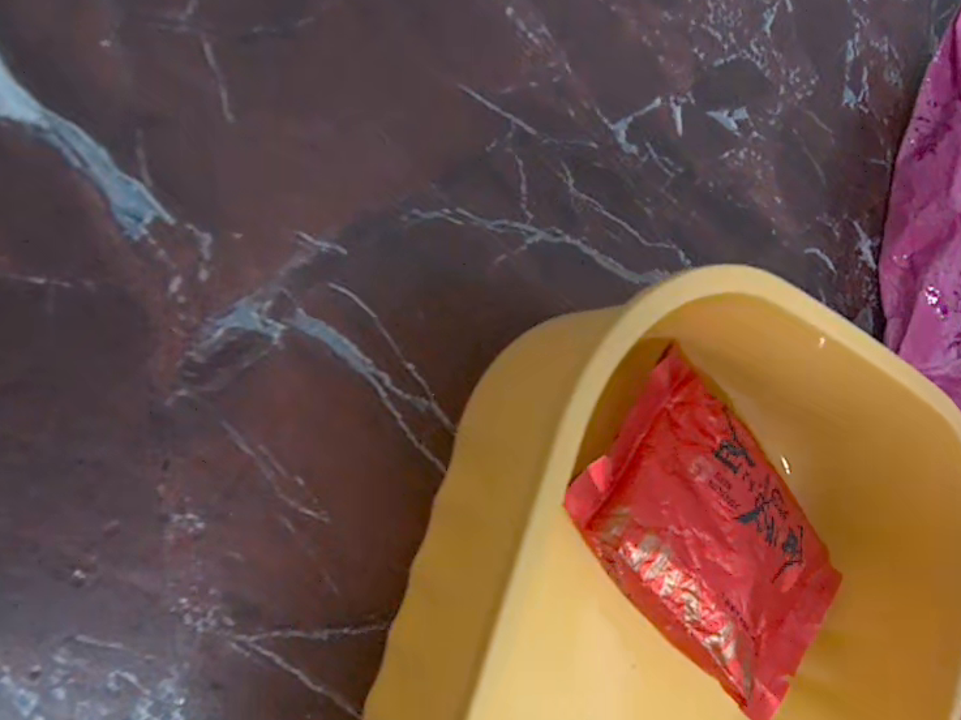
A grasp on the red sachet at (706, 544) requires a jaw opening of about 54 millimeters.
